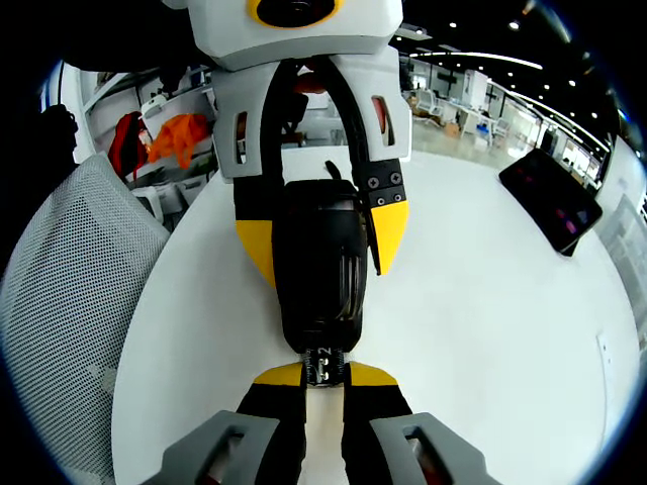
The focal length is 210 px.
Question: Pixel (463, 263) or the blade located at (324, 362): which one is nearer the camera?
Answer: The blade located at (324, 362).

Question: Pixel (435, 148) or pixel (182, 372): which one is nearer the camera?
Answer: Pixel (182, 372).

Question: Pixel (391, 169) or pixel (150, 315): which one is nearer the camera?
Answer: Pixel (391, 169).

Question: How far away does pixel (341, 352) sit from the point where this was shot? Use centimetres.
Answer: About 12.1 centimeters.

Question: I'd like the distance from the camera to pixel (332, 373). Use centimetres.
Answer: About 11.3 centimeters.

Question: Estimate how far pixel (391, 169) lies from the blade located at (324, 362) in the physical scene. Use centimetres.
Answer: About 11.5 centimeters.

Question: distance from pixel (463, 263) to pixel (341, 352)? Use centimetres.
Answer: About 15.4 centimeters.

